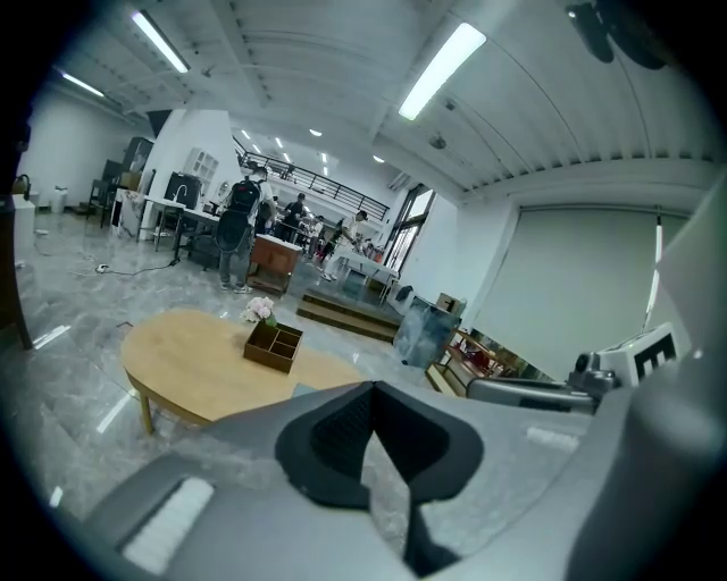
**Is distance camera to the surface at 439,255 smaller than 2 m? Write 1 for yes and 0 for no.**
0

**Is distance camera to the surface at 267,294 smaller than 3 m? Write 1 for yes and 0 for no.**
1

**Is distance camera to the surface at 423,228 smaller than 2 m? Write 1 for yes and 0 for no.**
0

**Is distance camera to the surface at 353,352 smaller than 3 m? Write 1 for yes and 0 for no.**
1

**Is distance camera to the surface at 224,230 smaller than 0.6 m? Write 1 for yes and 0 for no.**
0

**Is distance camera to the surface at 356,378 smaller than 1 m? Write 1 for yes and 0 for no.**
1

**Calculate the distance from the surface at 514,227 to the surface at 423,228.**
~2.18 m.

**camera to the surface at 514,227 distance pls**
~1.69 m.

